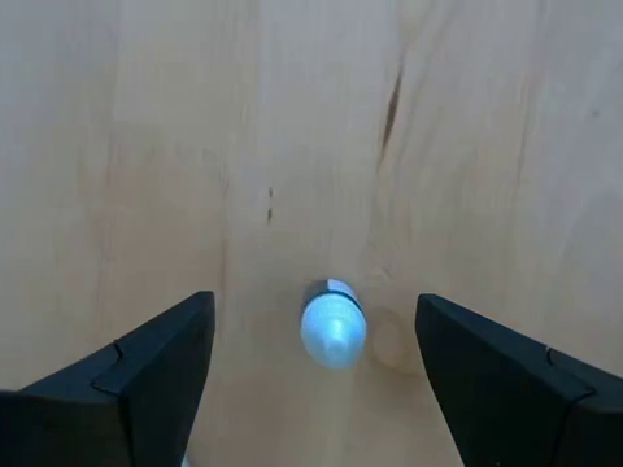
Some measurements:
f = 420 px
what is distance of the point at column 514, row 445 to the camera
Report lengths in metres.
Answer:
Approximately 0.071 metres.
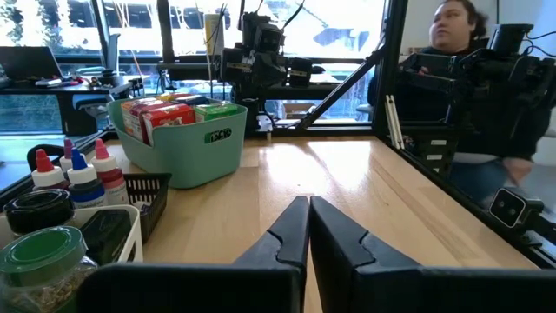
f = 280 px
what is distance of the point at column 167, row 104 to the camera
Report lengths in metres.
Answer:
Approximately 0.504 metres.
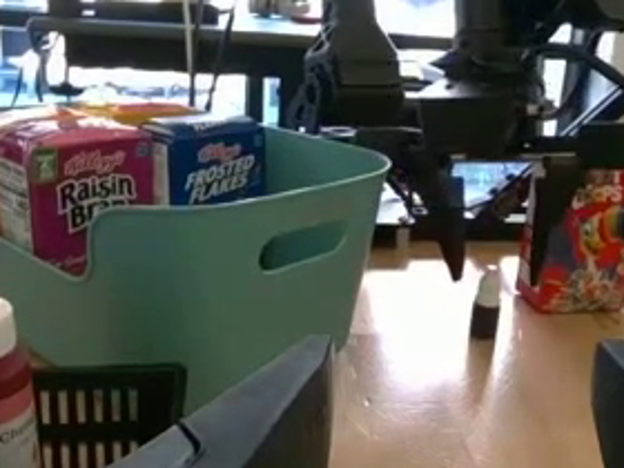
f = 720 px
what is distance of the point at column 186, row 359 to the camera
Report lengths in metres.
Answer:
Approximately 0.347 metres.
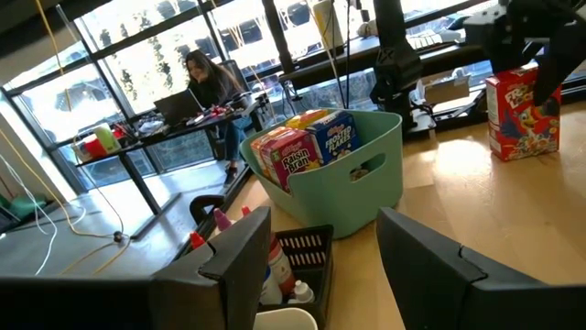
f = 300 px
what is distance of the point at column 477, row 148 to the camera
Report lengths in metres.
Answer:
Approximately 0.497 metres.
